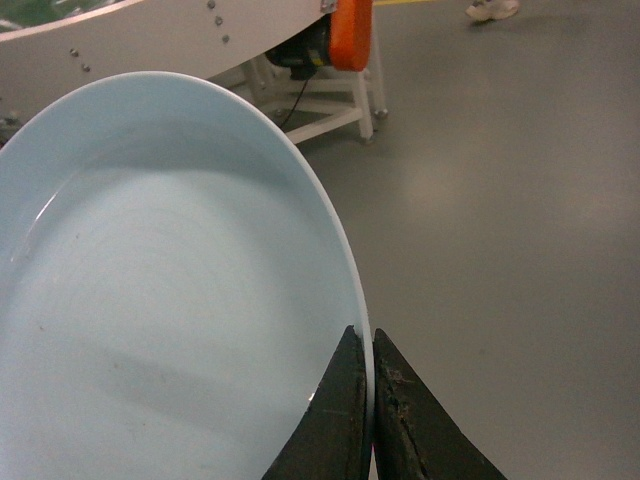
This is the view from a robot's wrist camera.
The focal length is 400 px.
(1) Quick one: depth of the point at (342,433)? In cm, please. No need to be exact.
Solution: 7 cm
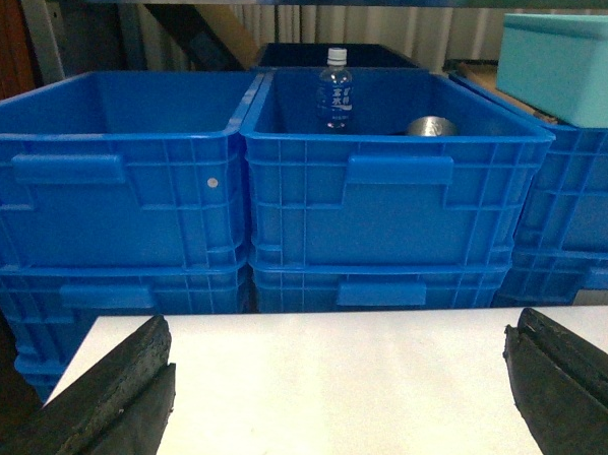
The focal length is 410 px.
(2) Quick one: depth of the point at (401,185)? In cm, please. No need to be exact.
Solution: 43 cm
